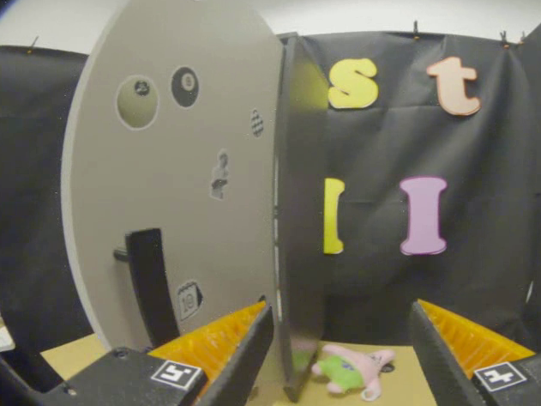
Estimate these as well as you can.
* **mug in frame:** 0
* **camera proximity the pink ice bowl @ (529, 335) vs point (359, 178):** not in this picture
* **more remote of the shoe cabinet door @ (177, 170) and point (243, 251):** point (243, 251)
